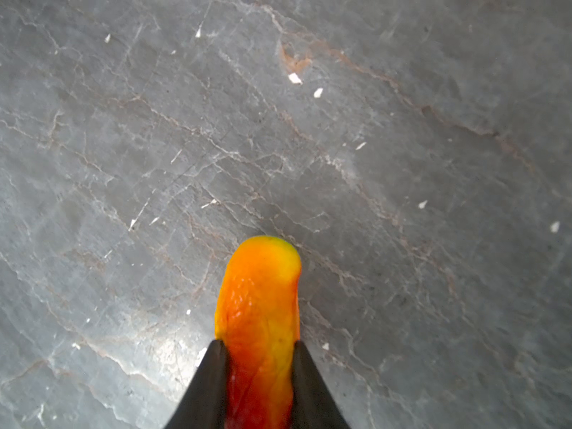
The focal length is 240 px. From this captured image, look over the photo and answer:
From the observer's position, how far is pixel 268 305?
85 millimetres

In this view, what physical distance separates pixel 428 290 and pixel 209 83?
147mm

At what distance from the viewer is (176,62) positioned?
12.5 cm

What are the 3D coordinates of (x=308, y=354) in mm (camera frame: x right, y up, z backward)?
(7, -45, -85)

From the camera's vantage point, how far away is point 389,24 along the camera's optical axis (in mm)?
126

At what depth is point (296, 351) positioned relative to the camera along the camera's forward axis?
8.5 cm

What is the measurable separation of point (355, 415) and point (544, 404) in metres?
0.082

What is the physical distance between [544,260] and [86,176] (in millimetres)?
231

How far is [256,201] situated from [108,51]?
11.7cm

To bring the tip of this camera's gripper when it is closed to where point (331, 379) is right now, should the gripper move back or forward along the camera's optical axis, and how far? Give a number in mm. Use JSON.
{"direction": "forward", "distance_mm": 25}

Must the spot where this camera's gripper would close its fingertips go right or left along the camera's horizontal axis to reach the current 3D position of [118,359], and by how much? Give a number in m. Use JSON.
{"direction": "left", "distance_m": 0.078}

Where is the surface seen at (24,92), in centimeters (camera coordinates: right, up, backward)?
(-15.3, 6.7, -12.5)

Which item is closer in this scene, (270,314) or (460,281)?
(270,314)

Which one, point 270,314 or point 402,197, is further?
point 402,197

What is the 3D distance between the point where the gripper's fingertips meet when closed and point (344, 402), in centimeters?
5.7

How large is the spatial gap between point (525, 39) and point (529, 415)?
16.2cm

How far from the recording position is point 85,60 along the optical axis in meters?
0.126

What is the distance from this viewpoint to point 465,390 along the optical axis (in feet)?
0.393

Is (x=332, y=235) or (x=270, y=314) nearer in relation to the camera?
(x=270, y=314)

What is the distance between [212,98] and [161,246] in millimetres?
78

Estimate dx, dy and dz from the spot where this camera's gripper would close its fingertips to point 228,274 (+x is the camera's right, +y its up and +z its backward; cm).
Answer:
(-1.3, 2.7, -0.1)

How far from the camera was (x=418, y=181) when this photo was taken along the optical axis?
12.3cm

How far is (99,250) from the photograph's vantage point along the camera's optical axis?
0.399 ft

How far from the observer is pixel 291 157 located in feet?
0.405

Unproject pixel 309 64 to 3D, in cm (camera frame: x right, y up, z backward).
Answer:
(1.1, 7.2, -12.5)
